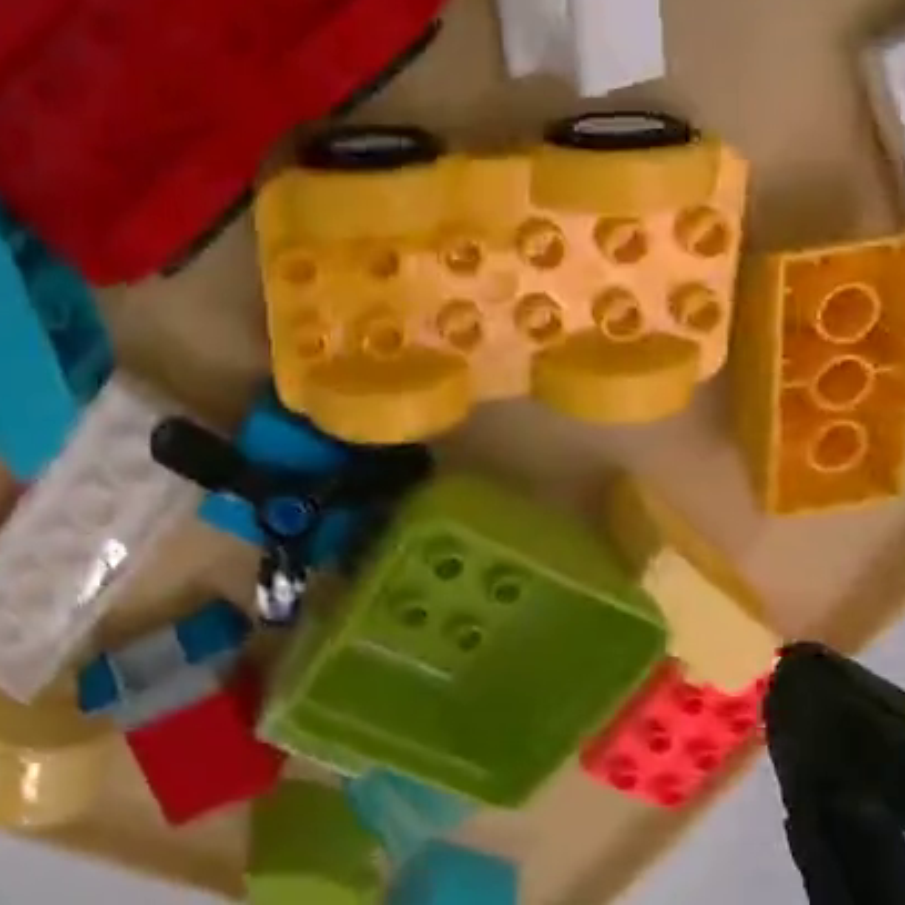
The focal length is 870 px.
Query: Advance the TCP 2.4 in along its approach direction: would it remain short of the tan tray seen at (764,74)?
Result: yes
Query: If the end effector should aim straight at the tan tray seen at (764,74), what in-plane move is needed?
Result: 3.4 in to the right; 2.0 in up
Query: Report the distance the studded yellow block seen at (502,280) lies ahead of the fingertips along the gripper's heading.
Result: 3.7 in
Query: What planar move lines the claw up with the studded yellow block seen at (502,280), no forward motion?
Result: 1.2 in to the right; 0.6 in up
